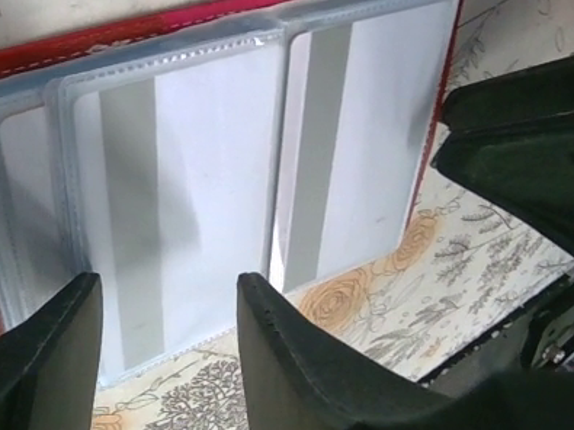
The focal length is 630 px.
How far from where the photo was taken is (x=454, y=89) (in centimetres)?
22.6

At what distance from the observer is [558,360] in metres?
0.43

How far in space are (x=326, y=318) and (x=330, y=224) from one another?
0.07m

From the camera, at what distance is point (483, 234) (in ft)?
1.00

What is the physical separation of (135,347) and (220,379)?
0.06 metres

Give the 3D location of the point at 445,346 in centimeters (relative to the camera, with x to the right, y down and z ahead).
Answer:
(8.1, 6.9, 34.9)

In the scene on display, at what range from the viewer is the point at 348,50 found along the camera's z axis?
6.41 inches

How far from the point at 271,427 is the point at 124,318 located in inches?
3.01

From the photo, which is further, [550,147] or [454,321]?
[454,321]

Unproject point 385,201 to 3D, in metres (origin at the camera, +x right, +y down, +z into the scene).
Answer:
(0.031, -0.005, 0.212)

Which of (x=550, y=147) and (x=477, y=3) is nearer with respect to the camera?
(x=550, y=147)

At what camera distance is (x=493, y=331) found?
384 mm

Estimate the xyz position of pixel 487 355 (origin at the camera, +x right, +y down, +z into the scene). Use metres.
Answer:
(0.115, 0.082, 0.393)

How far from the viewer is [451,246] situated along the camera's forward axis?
290 millimetres

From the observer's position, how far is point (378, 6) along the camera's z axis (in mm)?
162

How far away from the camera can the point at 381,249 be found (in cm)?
22.7

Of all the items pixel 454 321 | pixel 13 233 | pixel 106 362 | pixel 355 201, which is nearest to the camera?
pixel 13 233

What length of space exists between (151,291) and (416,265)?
5.70 inches

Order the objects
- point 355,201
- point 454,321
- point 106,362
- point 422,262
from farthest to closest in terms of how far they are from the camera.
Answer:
point 454,321 → point 422,262 → point 355,201 → point 106,362

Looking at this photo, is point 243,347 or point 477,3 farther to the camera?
point 477,3

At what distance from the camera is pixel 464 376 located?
38.8 cm

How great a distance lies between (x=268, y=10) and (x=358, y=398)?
0.336ft

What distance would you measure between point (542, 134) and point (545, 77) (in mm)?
33
